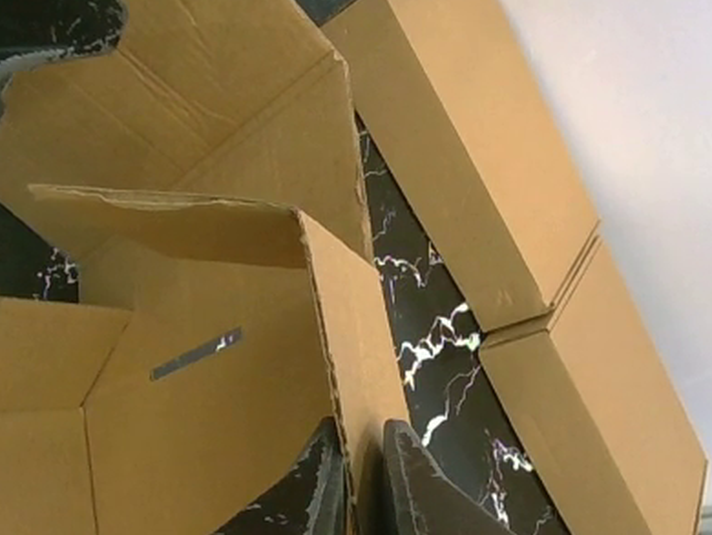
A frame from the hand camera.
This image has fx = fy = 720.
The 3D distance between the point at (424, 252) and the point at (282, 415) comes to 14 in.
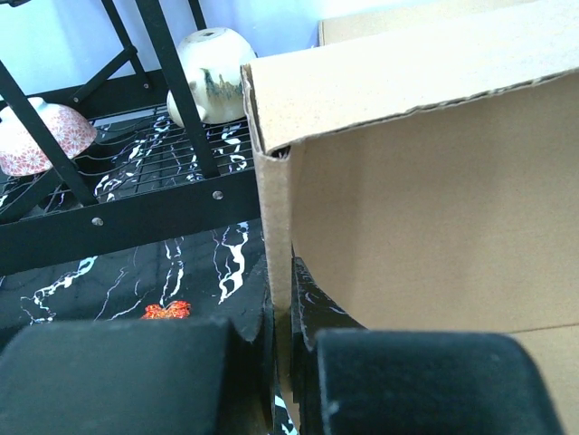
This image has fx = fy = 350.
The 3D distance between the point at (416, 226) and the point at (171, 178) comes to 12 in.
